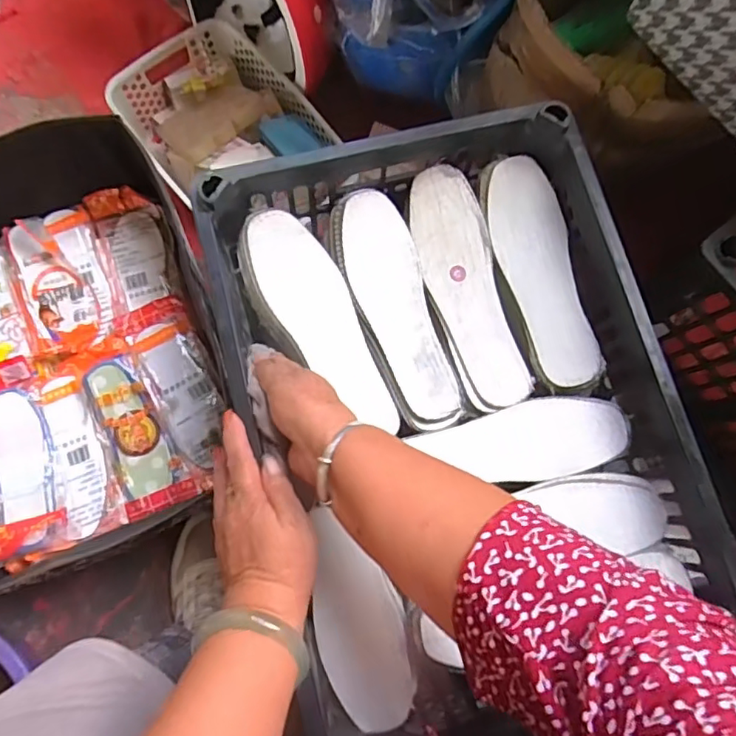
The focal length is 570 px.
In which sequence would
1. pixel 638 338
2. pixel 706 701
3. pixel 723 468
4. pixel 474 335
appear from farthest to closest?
pixel 723 468
pixel 474 335
pixel 638 338
pixel 706 701

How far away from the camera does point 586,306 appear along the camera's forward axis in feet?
1.748

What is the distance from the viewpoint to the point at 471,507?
318 millimetres

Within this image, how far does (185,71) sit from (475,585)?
73.6cm

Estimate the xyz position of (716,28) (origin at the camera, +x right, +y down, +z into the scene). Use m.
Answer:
(0.278, -0.271, 0.452)

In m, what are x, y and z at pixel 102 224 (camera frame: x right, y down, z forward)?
(-0.336, -0.182, 0.717)

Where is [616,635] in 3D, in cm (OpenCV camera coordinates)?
(10.8, 11.6, 24.5)

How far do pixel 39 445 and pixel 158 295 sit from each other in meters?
0.218

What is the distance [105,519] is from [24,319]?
25.5cm

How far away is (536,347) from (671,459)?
0.145 m

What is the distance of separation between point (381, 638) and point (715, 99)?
539 millimetres

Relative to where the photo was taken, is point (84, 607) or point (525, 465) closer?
point (525, 465)

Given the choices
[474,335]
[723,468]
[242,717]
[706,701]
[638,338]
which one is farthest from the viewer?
[723,468]

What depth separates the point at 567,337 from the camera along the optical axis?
51.9 cm

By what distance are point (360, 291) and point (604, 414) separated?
0.247 m

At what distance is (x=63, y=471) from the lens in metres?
0.624

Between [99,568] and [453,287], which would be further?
[99,568]

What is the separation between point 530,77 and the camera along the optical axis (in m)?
0.600

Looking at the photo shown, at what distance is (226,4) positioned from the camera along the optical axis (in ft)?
2.602

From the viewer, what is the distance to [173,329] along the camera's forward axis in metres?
0.669

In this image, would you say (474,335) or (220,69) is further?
(220,69)

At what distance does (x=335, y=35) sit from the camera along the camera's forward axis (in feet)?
2.239

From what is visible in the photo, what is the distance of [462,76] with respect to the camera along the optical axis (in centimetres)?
67.7
